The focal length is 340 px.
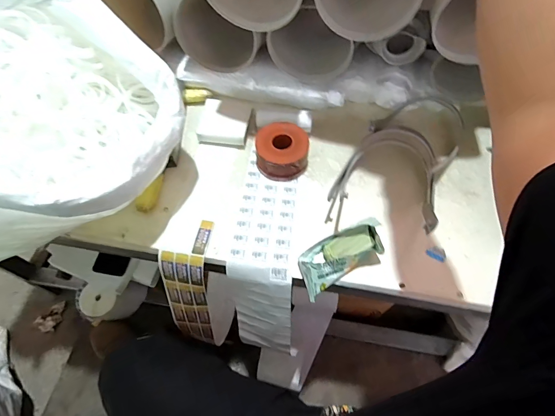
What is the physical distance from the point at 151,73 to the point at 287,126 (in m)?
0.24

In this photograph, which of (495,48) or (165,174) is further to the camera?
(165,174)

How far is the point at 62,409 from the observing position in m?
0.84

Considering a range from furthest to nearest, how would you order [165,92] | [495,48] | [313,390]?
1. [313,390]
2. [165,92]
3. [495,48]

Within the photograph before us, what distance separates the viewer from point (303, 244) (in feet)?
1.84

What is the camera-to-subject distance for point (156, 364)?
520mm

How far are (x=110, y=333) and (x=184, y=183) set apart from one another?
550 mm

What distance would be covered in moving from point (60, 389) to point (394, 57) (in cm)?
109.5

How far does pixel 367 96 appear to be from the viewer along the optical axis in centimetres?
72.1

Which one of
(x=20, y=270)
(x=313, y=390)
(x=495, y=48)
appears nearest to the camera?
(x=495, y=48)

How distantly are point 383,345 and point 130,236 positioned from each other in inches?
27.34

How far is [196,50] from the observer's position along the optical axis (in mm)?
679

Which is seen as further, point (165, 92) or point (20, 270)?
point (20, 270)

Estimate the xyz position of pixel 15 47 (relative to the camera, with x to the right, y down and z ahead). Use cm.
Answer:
(-39.6, -24.4, 53.3)

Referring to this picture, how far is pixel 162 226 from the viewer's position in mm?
586

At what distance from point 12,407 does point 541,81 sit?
1.21 metres

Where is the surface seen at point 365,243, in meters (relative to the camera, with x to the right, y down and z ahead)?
(0.145, 0.058, 0.542)

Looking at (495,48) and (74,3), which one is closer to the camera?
(495,48)

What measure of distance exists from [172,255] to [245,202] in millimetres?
152

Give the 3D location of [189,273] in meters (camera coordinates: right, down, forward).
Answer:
(-0.144, 0.109, 0.565)

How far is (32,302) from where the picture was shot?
3.734 feet

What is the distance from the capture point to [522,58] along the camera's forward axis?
255 millimetres

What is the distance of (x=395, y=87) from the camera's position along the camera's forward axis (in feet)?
2.25
